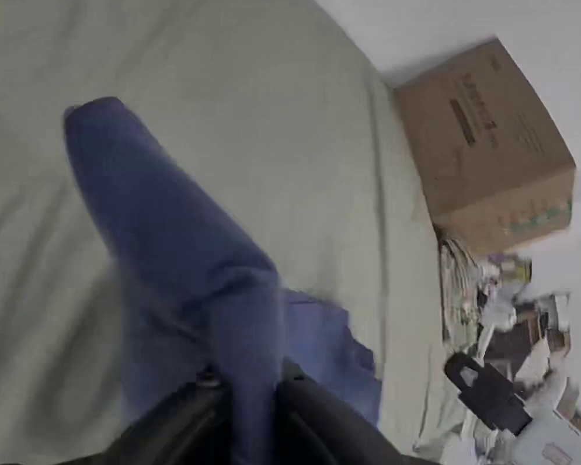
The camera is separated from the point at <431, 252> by 87.3 cm.
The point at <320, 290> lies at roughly 40.3 cm from the camera.
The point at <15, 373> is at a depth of 14.0 cm.
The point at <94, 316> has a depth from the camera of 19.3 cm.
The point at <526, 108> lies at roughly 84.2 cm from the camera.
